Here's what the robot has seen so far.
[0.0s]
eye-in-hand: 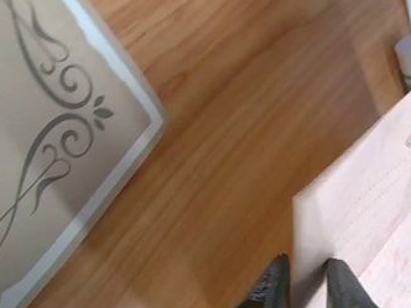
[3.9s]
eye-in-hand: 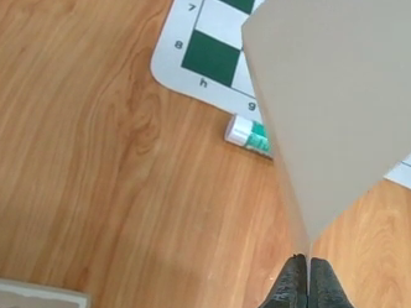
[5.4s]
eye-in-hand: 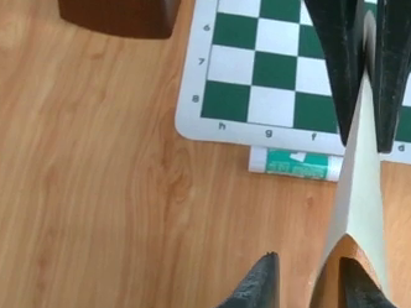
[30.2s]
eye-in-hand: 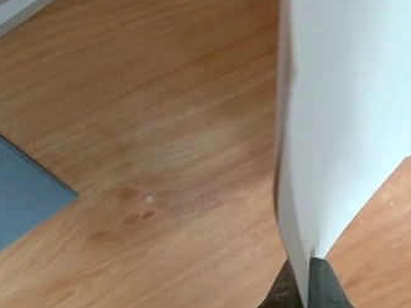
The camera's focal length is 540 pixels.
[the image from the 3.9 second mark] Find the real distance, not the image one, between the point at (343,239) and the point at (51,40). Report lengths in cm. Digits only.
22.9
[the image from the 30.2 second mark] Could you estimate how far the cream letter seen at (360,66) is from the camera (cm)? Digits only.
14.2
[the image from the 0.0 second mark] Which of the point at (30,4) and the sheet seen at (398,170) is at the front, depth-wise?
point at (30,4)
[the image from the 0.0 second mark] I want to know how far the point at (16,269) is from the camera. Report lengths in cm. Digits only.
12.9
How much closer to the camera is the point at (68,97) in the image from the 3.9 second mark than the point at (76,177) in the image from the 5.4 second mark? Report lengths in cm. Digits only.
6.8
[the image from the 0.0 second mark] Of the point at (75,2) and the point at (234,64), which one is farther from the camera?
point at (234,64)
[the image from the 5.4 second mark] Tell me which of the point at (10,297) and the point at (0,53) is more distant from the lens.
point at (0,53)
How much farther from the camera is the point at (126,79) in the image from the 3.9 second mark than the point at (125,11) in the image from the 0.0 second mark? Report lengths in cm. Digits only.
21.9
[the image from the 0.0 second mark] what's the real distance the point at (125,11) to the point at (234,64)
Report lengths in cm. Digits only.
4.1
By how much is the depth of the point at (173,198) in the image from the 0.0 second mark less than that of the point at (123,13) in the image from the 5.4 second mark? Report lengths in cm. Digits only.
30.2
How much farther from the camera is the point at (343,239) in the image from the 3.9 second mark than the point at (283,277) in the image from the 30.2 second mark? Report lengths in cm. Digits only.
24.3
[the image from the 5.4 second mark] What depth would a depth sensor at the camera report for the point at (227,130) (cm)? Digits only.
43.5
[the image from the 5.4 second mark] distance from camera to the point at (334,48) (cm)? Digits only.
15.9
